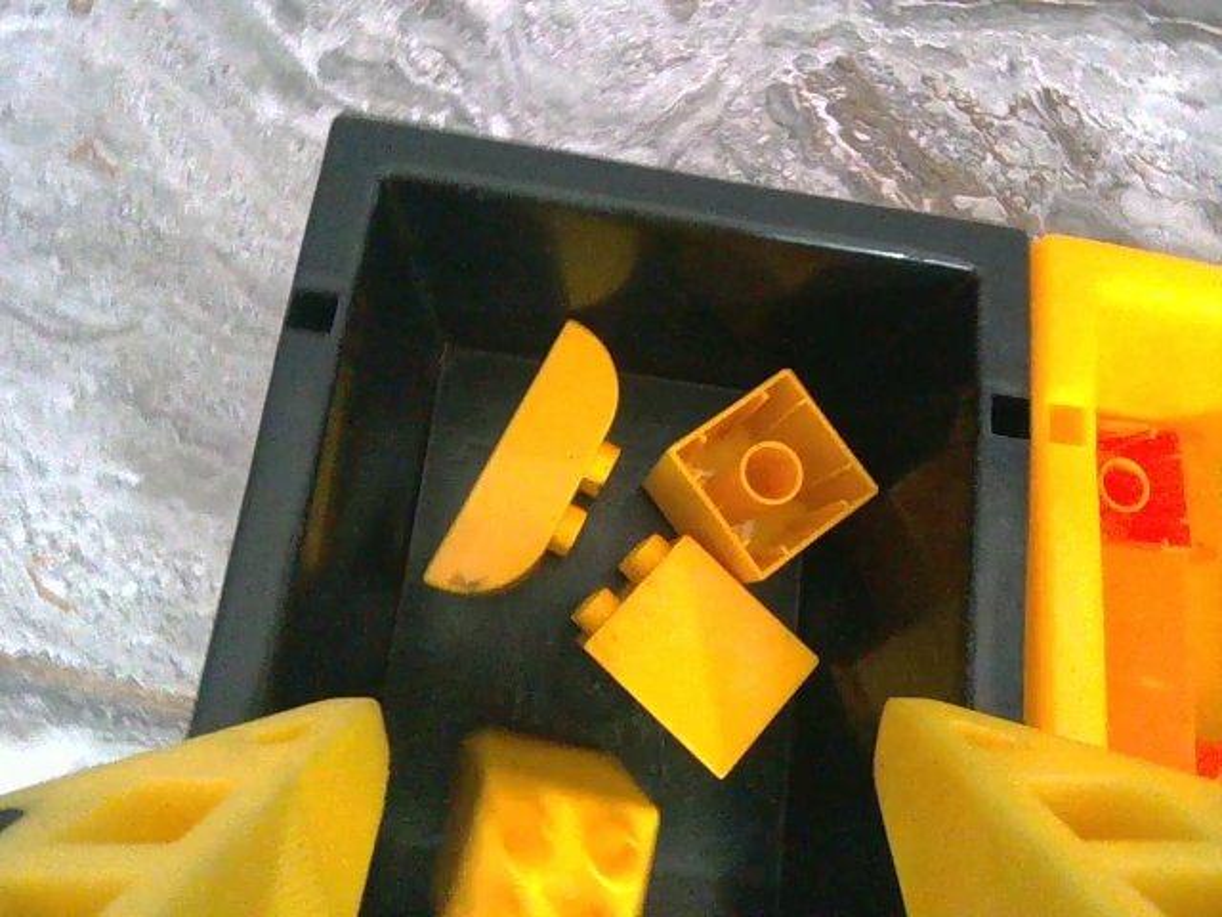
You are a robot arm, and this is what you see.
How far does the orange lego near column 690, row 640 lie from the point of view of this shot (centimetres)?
Around 15.2 cm.

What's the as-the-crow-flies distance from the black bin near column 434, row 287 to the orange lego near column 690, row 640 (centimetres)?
About 9.0 cm.

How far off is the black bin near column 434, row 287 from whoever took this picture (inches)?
About 6.2 in from the camera.

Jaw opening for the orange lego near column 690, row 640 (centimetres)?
3.9 cm or so.

